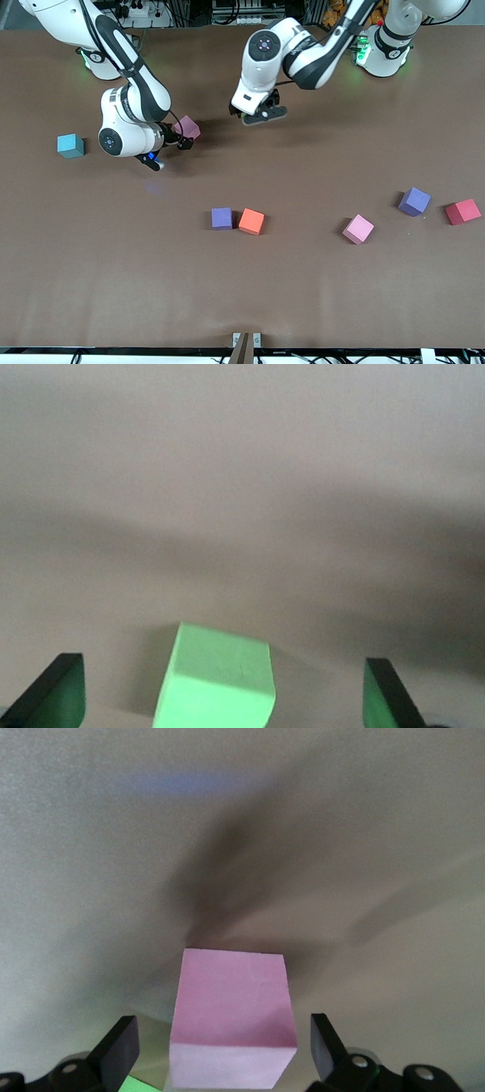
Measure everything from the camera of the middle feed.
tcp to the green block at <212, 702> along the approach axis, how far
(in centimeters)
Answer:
8.5 cm
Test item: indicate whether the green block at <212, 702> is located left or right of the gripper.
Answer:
left
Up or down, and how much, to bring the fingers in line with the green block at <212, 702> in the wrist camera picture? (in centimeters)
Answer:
5.3 cm down
